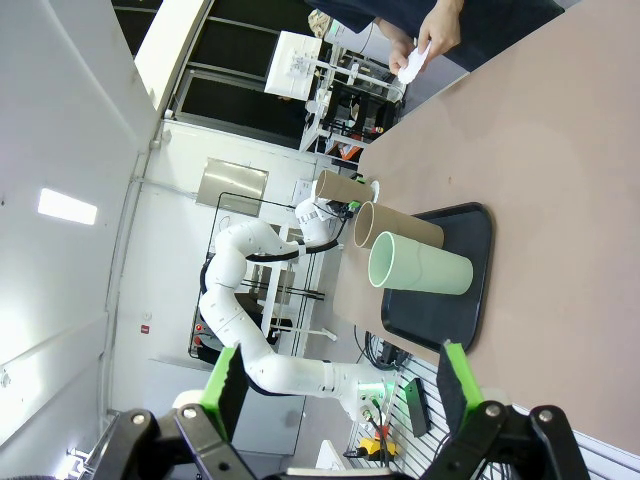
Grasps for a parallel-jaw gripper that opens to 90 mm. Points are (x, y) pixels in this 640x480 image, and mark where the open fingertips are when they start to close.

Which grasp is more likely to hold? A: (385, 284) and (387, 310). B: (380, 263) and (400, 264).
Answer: B

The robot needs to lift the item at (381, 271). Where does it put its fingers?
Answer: [[394, 292], [408, 235]]

